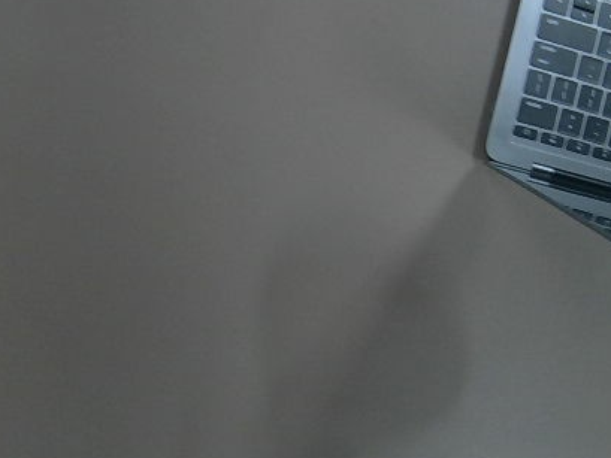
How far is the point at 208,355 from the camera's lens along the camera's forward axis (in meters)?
0.426

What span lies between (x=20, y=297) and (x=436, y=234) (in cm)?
25.4

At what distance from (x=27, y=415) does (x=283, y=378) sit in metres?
0.150

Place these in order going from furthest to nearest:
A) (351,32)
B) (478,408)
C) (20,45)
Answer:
(478,408), (351,32), (20,45)

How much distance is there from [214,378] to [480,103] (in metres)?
0.241

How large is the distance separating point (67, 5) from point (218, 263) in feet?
0.571

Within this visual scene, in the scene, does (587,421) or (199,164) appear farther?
(587,421)

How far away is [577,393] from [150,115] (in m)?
0.332

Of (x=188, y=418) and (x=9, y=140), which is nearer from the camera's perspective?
(x=9, y=140)

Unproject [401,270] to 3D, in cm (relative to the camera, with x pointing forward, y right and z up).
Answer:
(44.3, 6.1, -2.7)

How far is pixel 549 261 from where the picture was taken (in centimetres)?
45.9

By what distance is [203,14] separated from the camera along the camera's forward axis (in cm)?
41.1

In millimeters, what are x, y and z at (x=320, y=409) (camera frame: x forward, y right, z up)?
(440, 9, -113)

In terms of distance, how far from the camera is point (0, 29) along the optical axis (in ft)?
1.291

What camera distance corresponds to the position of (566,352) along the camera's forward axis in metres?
0.465

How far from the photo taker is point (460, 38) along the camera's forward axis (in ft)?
1.438

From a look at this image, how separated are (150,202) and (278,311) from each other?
10.2 centimetres

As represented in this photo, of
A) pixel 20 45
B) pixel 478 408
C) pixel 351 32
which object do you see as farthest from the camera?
pixel 478 408

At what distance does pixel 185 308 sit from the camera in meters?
0.422

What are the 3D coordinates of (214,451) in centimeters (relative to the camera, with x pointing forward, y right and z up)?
(43.1, -5.5, -13.5)

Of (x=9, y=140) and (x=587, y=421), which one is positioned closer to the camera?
(x=9, y=140)

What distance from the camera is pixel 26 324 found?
0.407 m

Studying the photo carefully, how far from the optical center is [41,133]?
1.317ft
